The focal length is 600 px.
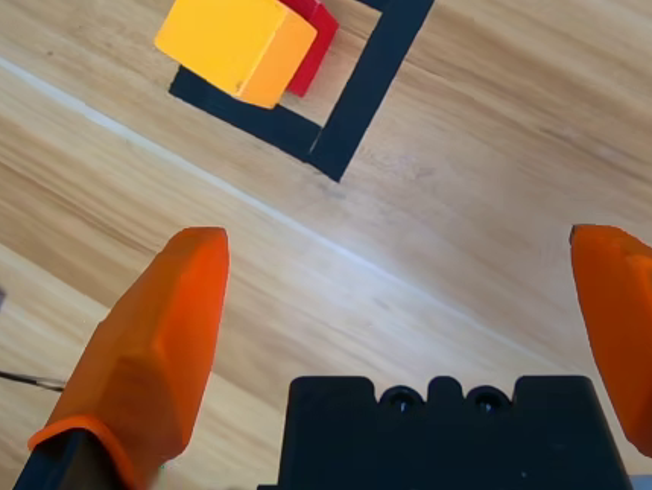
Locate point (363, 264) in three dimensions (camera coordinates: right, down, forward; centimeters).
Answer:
(1.9, 0.9, 29.7)

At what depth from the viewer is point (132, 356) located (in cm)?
9.5

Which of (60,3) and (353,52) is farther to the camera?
(60,3)

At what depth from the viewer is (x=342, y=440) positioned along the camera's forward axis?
2.97 inches

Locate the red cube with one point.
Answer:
(321, 38)

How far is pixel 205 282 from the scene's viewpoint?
121 millimetres

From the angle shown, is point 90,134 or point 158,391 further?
point 90,134

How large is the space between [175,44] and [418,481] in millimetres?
205

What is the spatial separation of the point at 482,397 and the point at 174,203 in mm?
260

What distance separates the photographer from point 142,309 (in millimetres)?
105

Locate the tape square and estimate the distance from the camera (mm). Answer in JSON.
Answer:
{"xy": [374, 81], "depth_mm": 286}

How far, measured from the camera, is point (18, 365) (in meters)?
0.349

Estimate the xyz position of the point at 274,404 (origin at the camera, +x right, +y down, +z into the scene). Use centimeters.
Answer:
(-2.6, 8.2, 31.6)

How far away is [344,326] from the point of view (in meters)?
0.303

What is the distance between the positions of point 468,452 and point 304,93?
24.5 cm

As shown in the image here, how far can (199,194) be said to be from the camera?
313 millimetres

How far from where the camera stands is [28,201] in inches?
13.29

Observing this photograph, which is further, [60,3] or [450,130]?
[60,3]

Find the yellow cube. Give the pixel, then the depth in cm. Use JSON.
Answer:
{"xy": [236, 35], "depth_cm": 22.1}

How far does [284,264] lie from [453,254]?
0.279ft
